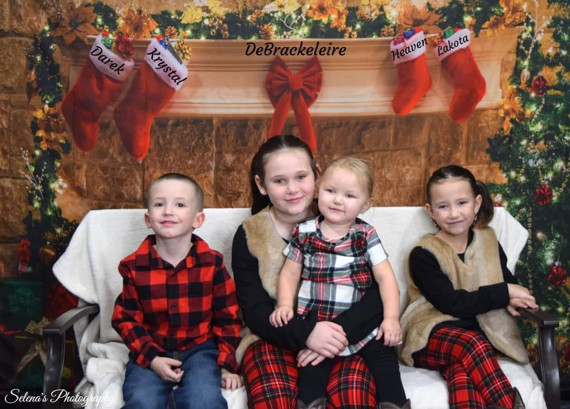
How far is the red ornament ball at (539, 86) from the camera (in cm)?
279.3
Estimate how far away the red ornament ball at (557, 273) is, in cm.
289.1
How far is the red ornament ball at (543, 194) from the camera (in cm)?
285.4
